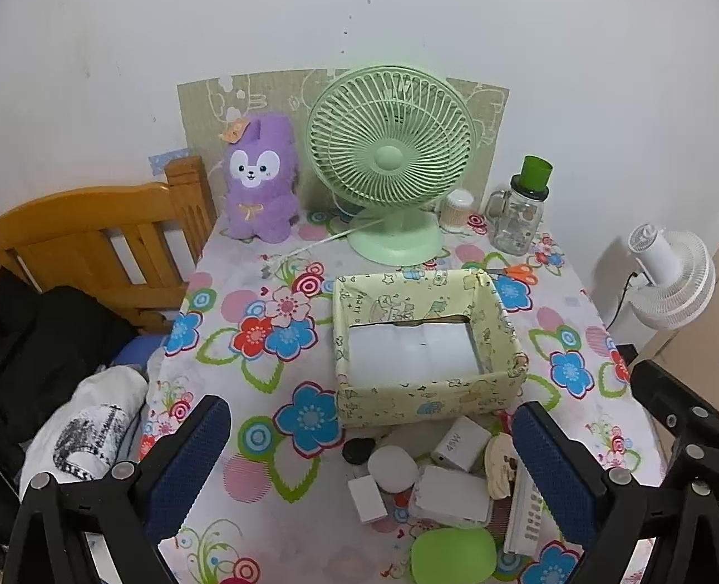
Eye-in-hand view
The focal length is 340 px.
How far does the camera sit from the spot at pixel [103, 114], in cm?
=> about 46.1 cm
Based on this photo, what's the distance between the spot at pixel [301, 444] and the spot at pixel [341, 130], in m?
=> about 0.366 m
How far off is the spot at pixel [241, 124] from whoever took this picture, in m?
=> about 0.510 m
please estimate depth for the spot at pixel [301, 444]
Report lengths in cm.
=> about 35.4 cm
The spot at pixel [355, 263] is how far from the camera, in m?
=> about 0.565 m
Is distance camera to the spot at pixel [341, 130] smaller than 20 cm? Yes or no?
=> no
